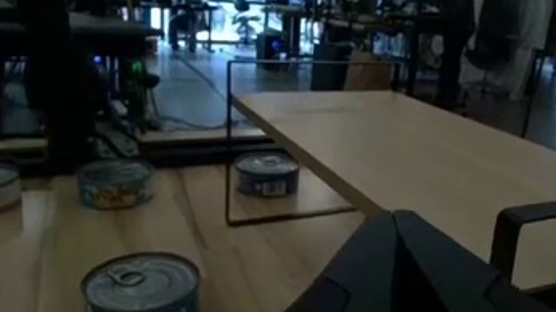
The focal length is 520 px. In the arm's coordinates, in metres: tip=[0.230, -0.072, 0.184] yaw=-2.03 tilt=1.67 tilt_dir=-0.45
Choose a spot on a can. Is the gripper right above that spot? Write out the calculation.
Can: pixel (140, 290)
Going straight down, the gripper lands: below the image
Error right in the image ≈ -0.149 m
Error up in the image ≈ 0.238 m
Image right, in the arm's axes = (cos(yaw), sin(yaw)) = (cos(-2.03), sin(-2.03)) = (-0.443, -0.896)
Image up, in the arm's axes = (-sin(yaw), cos(yaw)) = (0.896, -0.443)
Move = error right * image right + error up * image up = -0.149 * (-0.443, -0.896) + 0.238 * (0.896, -0.443) = (0.279, 0.028) m
New position = tip + move = (0.230, -0.072) + (0.279, 0.028) = (0.509, -0.044) m
Distance to move = sqrt(0.279^2 + 0.028^2) = 0.280 m
Lined up (within 0.02 m)? 0.280 >= 0.02, so no
